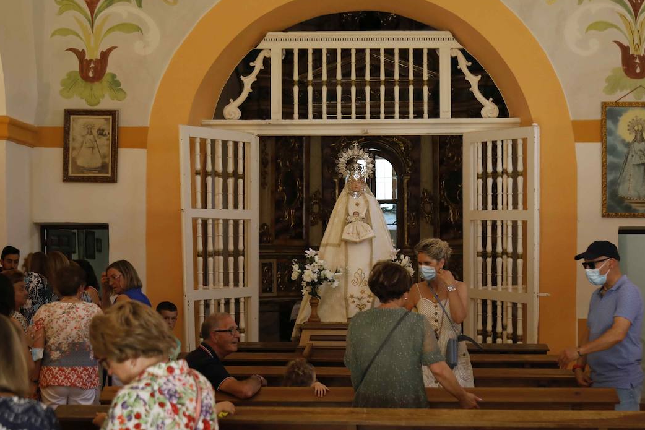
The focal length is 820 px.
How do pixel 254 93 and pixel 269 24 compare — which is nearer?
pixel 269 24

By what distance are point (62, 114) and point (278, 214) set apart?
250 inches

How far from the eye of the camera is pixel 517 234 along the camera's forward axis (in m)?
8.67

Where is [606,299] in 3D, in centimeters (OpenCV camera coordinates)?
(178, 53, 514)

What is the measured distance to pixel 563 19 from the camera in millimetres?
8557

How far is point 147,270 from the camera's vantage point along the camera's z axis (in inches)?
337

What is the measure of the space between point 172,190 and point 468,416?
550cm

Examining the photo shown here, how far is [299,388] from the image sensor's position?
15.7 ft

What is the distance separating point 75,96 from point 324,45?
2731mm

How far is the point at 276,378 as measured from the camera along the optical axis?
19.5ft

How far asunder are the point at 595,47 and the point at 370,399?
5798 millimetres

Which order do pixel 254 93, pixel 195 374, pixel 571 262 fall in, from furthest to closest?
1. pixel 254 93
2. pixel 571 262
3. pixel 195 374

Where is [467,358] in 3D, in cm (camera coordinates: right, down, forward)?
(97, 96, 548)

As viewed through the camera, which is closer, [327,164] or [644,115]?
[644,115]

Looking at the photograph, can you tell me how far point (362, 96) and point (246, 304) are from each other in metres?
6.48

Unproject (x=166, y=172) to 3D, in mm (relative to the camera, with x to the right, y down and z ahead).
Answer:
(-1634, -448, 8622)

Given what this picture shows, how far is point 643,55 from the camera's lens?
8.48m

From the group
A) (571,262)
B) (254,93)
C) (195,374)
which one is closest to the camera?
(195,374)

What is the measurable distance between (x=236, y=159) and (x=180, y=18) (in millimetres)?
1788

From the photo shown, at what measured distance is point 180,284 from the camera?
859 cm

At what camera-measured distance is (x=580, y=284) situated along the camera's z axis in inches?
333

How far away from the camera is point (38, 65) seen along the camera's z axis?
28.4 feet
